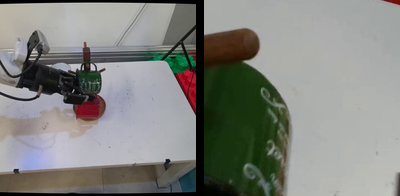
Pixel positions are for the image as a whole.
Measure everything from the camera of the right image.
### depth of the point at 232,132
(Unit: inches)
It's roughly 6.9 in from the lens.

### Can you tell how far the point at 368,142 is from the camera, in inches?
I'd say 20.8 in.

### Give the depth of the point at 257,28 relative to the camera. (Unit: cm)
Somewhere near 60.8 cm.

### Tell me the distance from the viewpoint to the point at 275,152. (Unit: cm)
19.0 cm or so.

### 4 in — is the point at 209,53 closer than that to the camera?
No.

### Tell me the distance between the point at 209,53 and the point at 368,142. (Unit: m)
It comes to 0.398 m.

